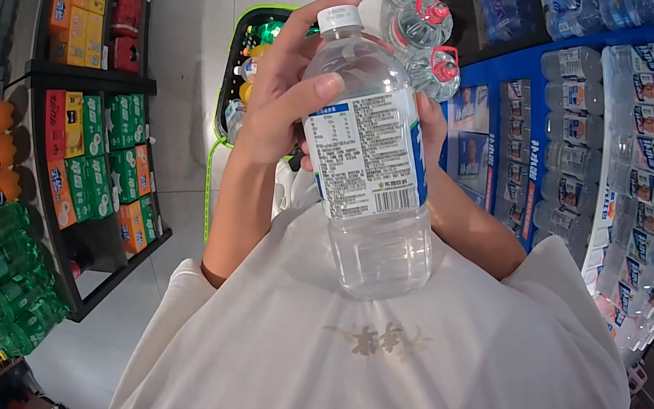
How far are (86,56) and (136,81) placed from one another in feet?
1.401

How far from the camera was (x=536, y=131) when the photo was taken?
2.170 feet

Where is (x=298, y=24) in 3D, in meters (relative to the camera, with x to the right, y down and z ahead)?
(-0.019, -0.127, 0.186)

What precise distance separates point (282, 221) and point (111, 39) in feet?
4.054

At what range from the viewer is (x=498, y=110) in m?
0.867

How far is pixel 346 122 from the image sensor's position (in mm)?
181

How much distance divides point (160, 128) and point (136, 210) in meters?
0.468

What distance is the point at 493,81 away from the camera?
34.44 inches

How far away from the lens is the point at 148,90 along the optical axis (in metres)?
1.232

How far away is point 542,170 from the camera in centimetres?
66.2

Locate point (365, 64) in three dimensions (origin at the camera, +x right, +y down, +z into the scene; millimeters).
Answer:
(27, -93, 186)

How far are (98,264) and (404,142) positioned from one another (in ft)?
4.406

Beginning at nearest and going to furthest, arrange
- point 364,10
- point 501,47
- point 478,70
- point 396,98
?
point 396,98
point 501,47
point 478,70
point 364,10

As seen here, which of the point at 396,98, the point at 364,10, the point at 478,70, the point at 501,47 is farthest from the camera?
the point at 364,10

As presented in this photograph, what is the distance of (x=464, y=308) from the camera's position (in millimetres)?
199

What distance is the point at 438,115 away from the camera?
20.7 centimetres

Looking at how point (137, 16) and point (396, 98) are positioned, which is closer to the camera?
point (396, 98)

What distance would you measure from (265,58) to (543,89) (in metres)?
0.758

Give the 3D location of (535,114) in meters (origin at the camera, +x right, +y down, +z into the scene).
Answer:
(0.571, -0.239, 0.656)

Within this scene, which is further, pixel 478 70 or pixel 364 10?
pixel 364 10

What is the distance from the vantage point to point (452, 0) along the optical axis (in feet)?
3.581

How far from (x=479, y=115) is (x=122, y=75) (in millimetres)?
1537
